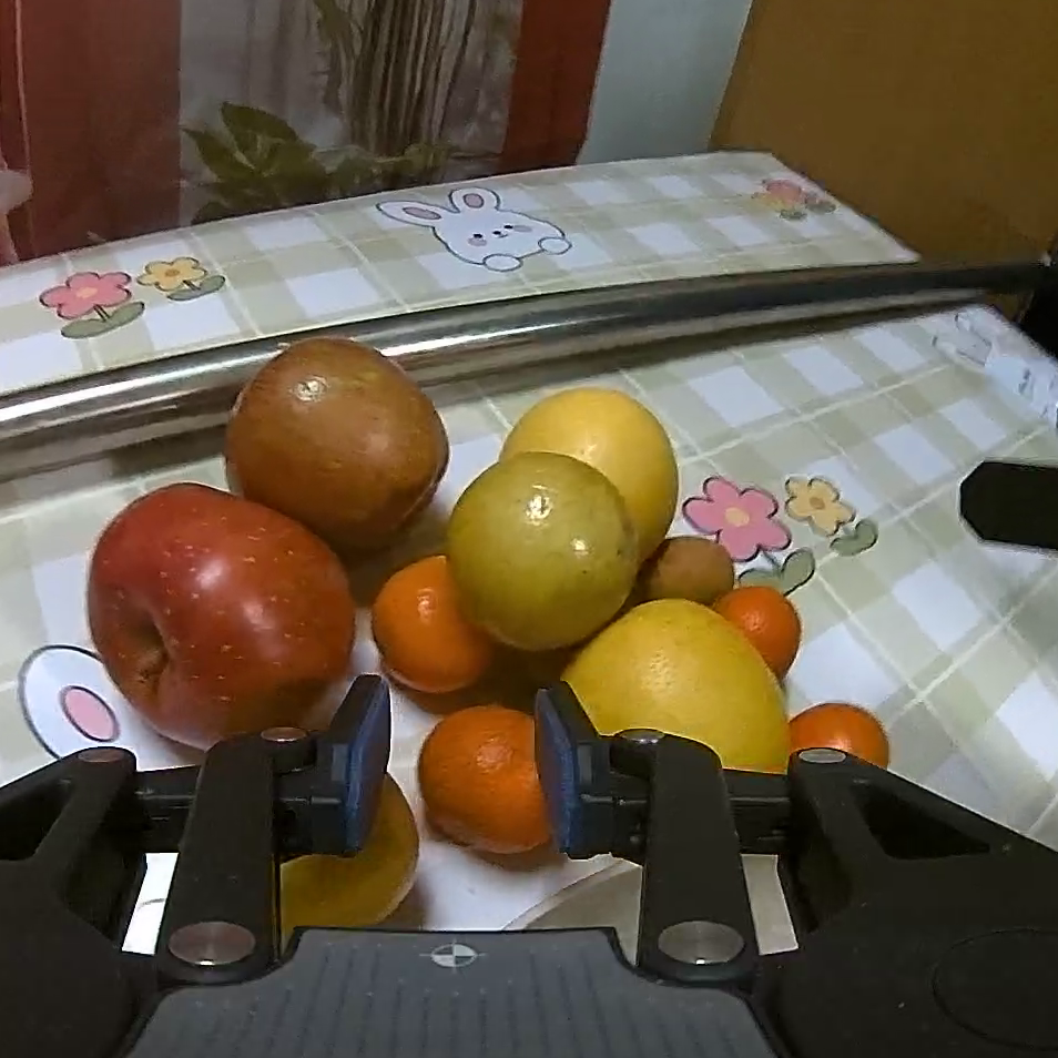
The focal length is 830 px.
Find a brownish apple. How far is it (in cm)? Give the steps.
Pixel: (337, 443)
Opposite edges: (245, 384), (431, 496)
Apparent size = √((431 - 245)² + (496 - 384)²) = 217 px
Actual size ≈ 5.8 cm
Distance from the camera = focal length × actual size / apparent size = 830 × 5.8 / 217 = 22.2 cm
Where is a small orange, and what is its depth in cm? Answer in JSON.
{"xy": [485, 776], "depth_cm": 17.7}
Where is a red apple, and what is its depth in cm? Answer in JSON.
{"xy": [221, 613], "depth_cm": 16.8}
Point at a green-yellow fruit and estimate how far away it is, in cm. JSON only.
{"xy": [541, 548], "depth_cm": 18.3}
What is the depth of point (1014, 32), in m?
0.441
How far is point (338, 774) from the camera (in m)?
0.108
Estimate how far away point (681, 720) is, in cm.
17.5
